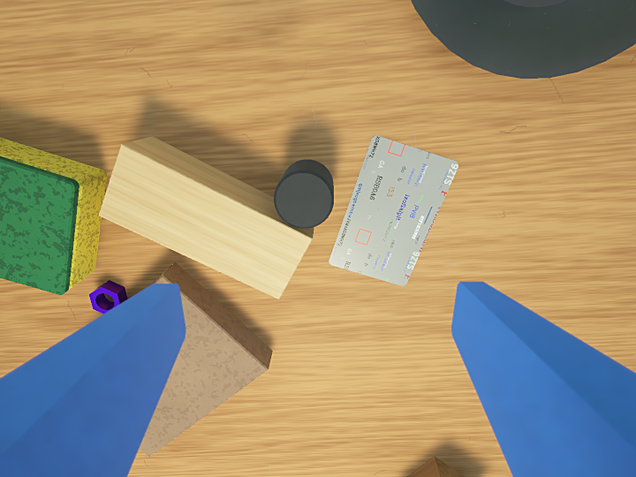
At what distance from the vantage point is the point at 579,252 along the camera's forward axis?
243mm

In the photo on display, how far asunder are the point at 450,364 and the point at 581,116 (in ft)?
0.58

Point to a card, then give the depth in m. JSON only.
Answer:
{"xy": [391, 210], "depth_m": 0.236}

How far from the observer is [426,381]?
11.11 inches

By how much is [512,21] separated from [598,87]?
6.3 centimetres

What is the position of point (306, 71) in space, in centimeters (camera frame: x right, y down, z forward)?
(-0.6, -9.1, 21.1)

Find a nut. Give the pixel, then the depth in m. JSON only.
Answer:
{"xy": [102, 299], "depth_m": 0.261}

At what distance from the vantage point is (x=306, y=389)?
0.29 metres

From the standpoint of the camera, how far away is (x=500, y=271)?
0.25m

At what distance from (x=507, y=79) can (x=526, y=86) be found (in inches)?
0.44

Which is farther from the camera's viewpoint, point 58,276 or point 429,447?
point 429,447

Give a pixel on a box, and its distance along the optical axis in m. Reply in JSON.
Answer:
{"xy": [203, 362], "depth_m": 0.256}

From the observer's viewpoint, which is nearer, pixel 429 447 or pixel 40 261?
pixel 40 261

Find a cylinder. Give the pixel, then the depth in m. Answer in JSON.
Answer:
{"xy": [305, 194], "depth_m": 0.198}

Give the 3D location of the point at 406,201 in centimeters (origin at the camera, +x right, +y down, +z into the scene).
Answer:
(5.4, -2.2, 23.4)

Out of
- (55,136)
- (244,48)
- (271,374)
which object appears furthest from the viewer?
(271,374)

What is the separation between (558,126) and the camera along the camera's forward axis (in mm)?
216

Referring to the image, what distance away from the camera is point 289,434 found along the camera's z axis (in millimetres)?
305

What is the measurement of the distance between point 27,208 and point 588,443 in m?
0.25

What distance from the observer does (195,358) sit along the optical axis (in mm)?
255

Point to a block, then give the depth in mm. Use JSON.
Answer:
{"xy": [203, 215], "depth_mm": 203}

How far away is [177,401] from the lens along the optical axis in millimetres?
269
